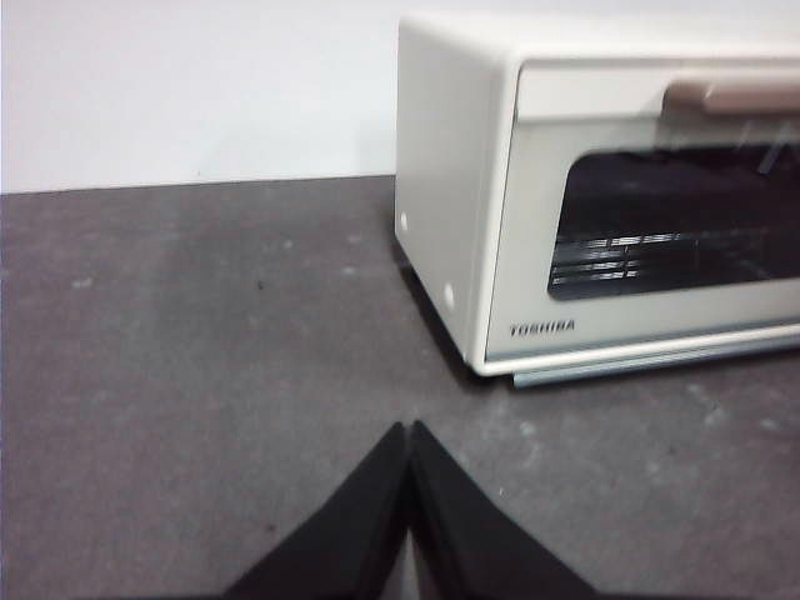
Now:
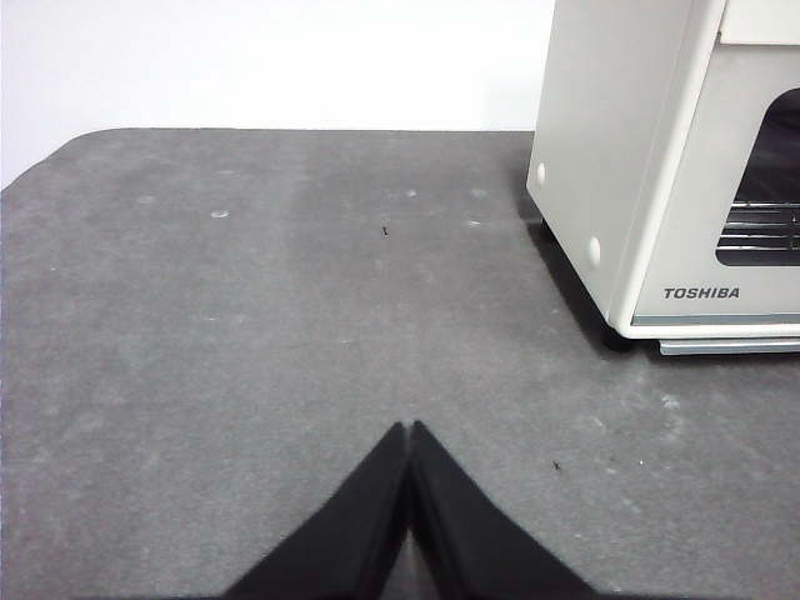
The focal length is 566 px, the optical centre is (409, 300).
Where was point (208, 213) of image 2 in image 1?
[69, 282]
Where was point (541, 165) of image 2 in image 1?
[403, 214]
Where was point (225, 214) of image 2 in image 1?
[88, 282]
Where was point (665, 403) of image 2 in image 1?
[522, 431]
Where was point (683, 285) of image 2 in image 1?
[525, 322]
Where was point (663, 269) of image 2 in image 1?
[504, 311]
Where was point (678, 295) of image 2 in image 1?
[522, 331]
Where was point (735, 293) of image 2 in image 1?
[571, 324]
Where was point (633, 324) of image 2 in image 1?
[486, 362]
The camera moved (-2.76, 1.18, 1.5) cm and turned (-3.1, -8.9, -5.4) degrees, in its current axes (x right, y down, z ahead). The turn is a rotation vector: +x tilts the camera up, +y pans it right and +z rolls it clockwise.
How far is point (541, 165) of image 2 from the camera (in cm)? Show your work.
In image 1: (403, 214)
Lens distortion: small
With the camera's turn undone = (403, 214) rotated by (3.1, 8.9, 5.4) degrees = (502, 185)
Shift in x = 502 − 541 = -39 px
Pixels from centre = 502 − 409 = 93 px
Depth = (focal length × move right − pixels from centre × move ahead) / shift = (566 × (-2.76) − 93 × 1.5) / (-39) = (-1562.16 − 139.5) / (-39) = -1701.66 / (-39) = 43.6 cm
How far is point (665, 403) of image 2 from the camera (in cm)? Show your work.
In image 1: (522, 431)
Lens distortion: small
With the camera's turn undone = (522, 431) rotated by (3.1, 8.9, 5.4) degrees = (603, 418)
Shift in x = 603 − 665 = -62 px
Pixels from centre = 603 − 409 = 194 px
Depth = (focal length × move right − pixels from centre × move ahead) / shift = (566 × (-2.76) − 194 × 1.5) / (-62) = (-1562.16 − 291) / (-62) = -1853.16 / (-62) = 29.9 cm
